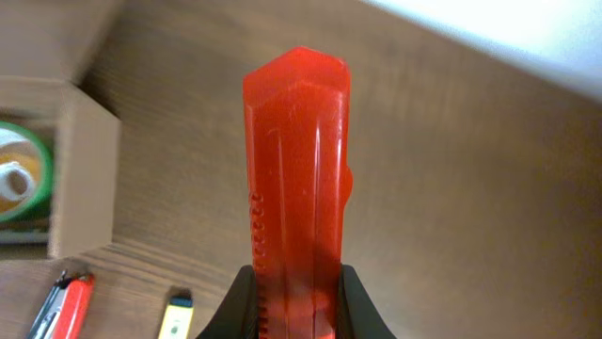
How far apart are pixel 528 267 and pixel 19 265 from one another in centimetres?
59.7

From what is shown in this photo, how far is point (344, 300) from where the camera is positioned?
0.231 feet

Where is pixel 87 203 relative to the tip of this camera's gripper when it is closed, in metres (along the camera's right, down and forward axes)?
(-0.182, -0.004, 0.167)

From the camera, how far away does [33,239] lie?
0.297m

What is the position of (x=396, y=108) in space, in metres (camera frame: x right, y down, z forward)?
(0.129, -0.078, 0.399)

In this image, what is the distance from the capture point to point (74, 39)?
0.335 metres

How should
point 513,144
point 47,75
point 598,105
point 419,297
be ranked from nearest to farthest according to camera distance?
point 47,75 → point 419,297 → point 513,144 → point 598,105

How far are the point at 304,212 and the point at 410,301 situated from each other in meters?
0.359

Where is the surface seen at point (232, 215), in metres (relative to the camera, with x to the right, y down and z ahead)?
(-0.074, 0.052, 0.343)

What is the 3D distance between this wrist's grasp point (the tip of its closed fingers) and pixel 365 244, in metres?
0.291

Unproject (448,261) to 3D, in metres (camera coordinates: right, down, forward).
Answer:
(0.191, 0.118, 0.386)

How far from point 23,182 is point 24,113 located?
74 millimetres

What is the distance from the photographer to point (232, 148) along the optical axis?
353 millimetres

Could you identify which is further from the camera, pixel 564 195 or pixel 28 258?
pixel 564 195

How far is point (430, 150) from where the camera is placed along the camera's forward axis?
401 millimetres

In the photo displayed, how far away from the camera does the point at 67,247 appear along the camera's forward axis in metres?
0.231

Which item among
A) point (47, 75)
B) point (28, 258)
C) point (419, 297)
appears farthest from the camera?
point (419, 297)

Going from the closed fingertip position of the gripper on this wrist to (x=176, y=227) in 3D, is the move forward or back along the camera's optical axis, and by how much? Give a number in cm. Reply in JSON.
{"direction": "forward", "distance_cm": 23.5}

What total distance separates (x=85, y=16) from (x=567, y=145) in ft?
2.173

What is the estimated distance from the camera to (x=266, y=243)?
0.253ft

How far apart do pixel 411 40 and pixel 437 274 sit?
1.024ft

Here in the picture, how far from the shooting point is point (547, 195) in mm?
428

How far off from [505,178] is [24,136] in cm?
56.4

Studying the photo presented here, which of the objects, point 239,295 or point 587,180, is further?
point 587,180

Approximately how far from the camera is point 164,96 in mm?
346

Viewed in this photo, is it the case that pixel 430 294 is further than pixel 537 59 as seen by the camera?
No

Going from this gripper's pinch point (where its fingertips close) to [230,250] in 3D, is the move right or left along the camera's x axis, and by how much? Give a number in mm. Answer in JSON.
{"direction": "left", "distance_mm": 74}
